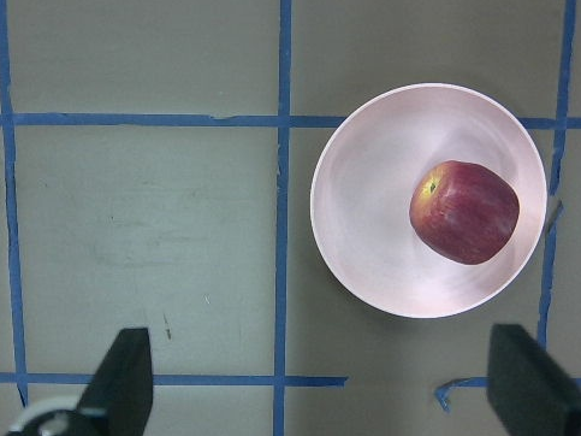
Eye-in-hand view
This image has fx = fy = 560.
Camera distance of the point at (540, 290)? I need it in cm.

I'd estimate 51.5 cm.

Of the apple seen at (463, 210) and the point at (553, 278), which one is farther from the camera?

The point at (553, 278) is farther.

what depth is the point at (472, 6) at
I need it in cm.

About 47.2 cm.

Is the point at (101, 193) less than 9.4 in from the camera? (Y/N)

N

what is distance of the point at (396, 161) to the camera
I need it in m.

That's 0.487 m.

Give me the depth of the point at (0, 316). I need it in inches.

Maybe 20.0 in.

